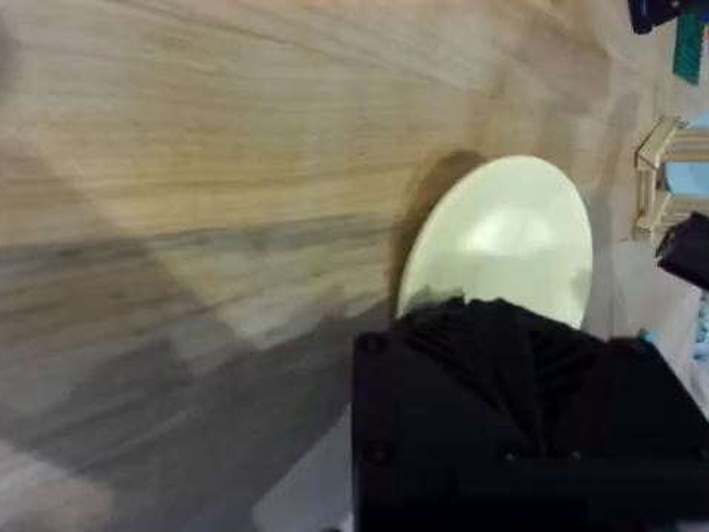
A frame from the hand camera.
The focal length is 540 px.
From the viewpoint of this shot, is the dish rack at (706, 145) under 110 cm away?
Yes.
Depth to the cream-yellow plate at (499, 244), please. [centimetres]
22.4 cm or so.
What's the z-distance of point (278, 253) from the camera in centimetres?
Somewhere near 14.3 cm.
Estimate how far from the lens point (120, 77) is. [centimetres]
Close to 10.4 cm.
